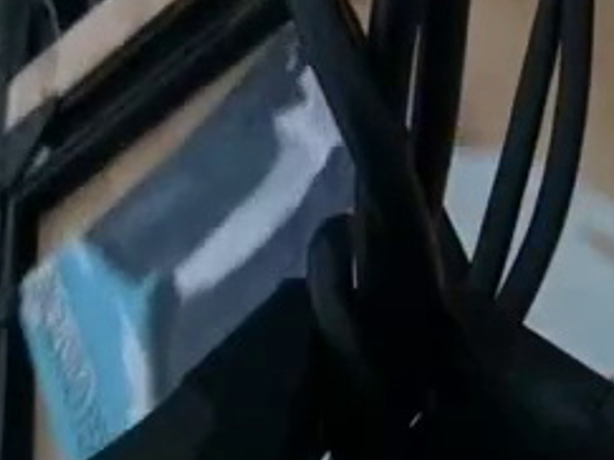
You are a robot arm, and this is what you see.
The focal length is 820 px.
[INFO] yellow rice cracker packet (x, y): Yellow rice cracker packet not visible.
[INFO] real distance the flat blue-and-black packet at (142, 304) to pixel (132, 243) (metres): 0.041
